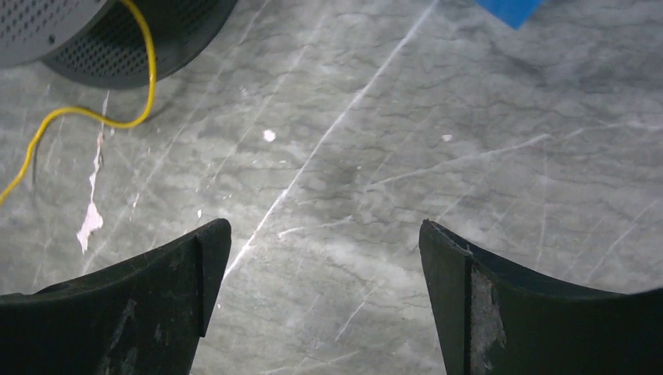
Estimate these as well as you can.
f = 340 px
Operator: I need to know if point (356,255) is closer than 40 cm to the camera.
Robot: Yes
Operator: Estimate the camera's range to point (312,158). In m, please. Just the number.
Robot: 0.19
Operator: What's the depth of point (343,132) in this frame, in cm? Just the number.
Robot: 19
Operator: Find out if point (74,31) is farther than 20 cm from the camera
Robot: No
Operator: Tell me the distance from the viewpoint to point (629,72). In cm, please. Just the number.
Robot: 15
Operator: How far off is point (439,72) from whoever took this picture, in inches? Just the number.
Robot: 7
